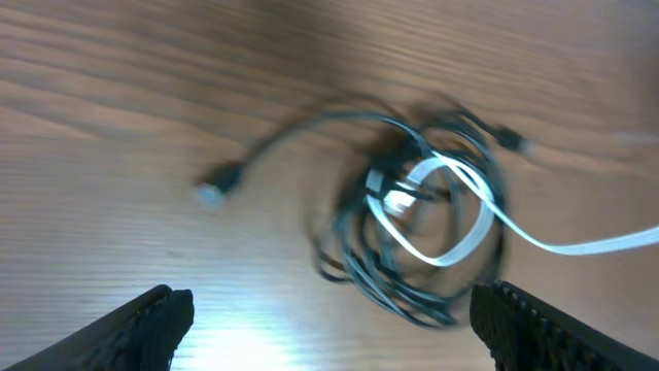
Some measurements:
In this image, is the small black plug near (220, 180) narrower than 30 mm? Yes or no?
yes
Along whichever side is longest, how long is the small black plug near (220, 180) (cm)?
about 3.4 cm
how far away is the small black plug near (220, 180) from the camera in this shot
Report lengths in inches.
about 8.8 in
